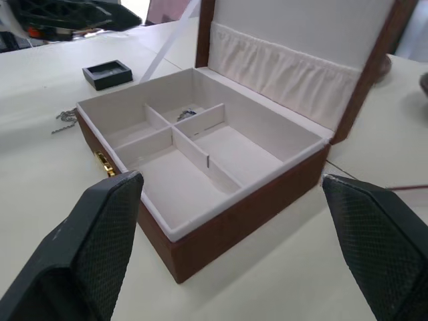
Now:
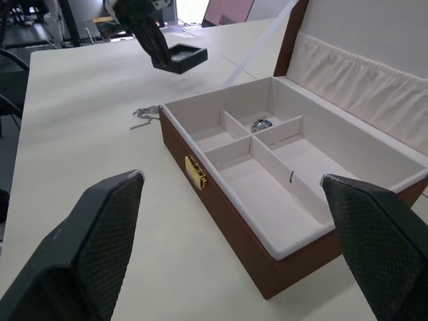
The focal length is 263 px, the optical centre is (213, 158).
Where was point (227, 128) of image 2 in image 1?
[152, 123]
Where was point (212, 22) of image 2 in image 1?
[153, 22]
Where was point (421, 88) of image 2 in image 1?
[314, 65]
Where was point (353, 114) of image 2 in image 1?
[266, 96]
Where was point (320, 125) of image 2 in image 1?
[239, 110]
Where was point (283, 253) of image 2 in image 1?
[177, 234]
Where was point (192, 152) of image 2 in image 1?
[102, 147]
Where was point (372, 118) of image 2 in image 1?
[281, 98]
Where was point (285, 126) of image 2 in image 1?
[207, 114]
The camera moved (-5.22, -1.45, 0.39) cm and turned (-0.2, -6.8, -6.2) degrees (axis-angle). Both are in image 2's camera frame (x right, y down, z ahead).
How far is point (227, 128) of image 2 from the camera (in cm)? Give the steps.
In image 1: (152, 123)
Lens distortion: small
With the camera's turn undone = (152, 123) rotated by (0.2, 6.8, 6.2) degrees = (188, 118)
Parallax in x = 188 − 227 = -39 px
Pixels from centre = 188 − 213 = -25 px
Depth = (focal length × move right − pixels from centre × move ahead) ÷ parallax = (263 × (-5.22) − (-25) × 0.39) ÷ (-39) = (-1372.86 − (-9.75)) ÷ (-39) = -1363.11 ÷ (-39) = 35.0 cm
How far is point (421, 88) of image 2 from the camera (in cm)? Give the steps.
In image 1: (314, 65)
Lens distortion: too large to triangulate
Depth ≈ 23.0 cm
